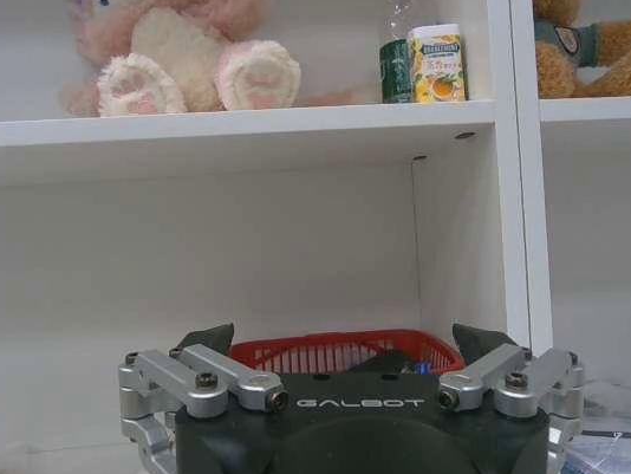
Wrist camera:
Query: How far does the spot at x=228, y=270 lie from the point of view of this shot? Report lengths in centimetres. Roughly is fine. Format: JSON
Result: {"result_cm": 58}
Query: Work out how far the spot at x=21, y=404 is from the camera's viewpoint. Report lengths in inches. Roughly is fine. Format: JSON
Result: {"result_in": 22}
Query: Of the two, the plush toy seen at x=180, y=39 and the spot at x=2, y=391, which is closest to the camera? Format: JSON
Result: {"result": "plush toy seen at x=180, y=39"}
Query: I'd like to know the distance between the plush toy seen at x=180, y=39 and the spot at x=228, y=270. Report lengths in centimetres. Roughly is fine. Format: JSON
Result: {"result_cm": 27}
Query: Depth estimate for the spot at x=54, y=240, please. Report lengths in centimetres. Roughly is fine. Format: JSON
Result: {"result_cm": 56}
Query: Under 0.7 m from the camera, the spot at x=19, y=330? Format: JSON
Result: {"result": true}
